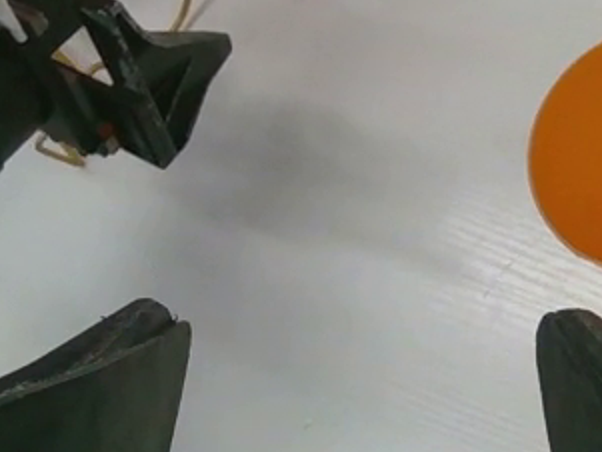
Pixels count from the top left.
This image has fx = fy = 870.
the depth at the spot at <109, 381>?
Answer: 0.11 meters
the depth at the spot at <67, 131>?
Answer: 0.42 meters
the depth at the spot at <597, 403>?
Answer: 0.11 meters
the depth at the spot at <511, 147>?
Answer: 0.46 meters
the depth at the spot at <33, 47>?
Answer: 0.38 meters
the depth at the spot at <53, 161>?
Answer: 0.64 meters
